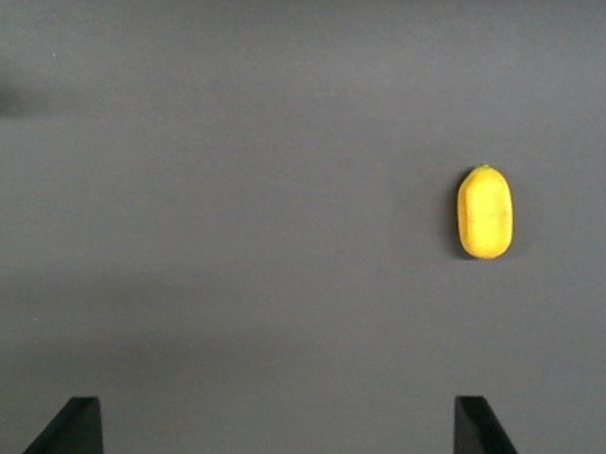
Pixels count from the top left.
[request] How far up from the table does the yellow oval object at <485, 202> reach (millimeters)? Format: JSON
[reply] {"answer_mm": 49}
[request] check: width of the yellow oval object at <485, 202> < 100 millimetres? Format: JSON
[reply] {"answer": true}
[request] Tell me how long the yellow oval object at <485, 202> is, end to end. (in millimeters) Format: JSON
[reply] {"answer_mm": 85}
